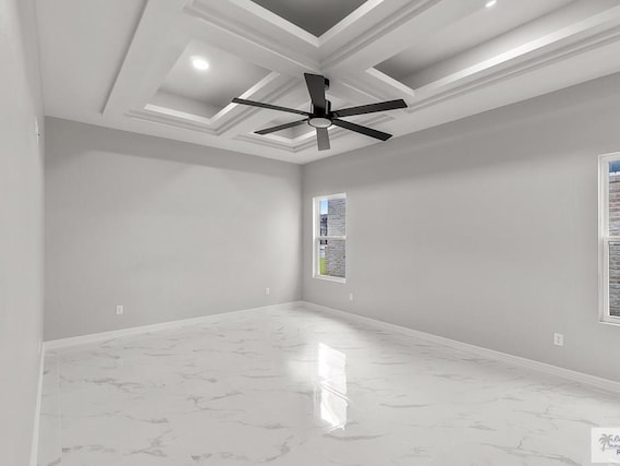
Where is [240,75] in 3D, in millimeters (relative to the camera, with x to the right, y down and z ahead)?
(-774, -1759, 3723)

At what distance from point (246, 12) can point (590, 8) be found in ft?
8.33

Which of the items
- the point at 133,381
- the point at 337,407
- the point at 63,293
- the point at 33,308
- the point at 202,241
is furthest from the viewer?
the point at 202,241

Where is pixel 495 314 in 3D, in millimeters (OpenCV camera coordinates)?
(2082, 917, 3599)

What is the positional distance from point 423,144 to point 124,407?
14.1ft

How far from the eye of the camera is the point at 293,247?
20.6 feet

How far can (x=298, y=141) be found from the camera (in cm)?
513

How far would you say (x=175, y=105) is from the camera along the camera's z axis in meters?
4.38

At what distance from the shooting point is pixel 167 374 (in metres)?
3.26

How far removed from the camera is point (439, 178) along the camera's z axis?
165 inches

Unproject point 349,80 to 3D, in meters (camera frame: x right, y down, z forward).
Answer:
(0.37, -1.42, 3.04)

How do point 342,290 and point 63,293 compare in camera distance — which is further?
point 342,290

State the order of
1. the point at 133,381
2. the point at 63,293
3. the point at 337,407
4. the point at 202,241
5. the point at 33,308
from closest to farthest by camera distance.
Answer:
the point at 33,308 → the point at 337,407 → the point at 133,381 → the point at 63,293 → the point at 202,241

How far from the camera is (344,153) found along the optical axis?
5542 mm

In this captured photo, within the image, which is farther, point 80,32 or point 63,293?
point 63,293

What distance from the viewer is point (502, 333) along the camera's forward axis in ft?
11.6

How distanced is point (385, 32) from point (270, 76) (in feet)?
4.07

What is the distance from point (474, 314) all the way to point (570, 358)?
3.14ft

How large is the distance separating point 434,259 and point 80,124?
4.80m

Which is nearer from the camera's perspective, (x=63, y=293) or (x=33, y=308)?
(x=33, y=308)

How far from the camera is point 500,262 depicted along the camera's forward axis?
358 centimetres

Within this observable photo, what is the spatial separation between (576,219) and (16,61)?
4.10m

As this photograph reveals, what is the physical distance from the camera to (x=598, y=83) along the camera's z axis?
289 cm
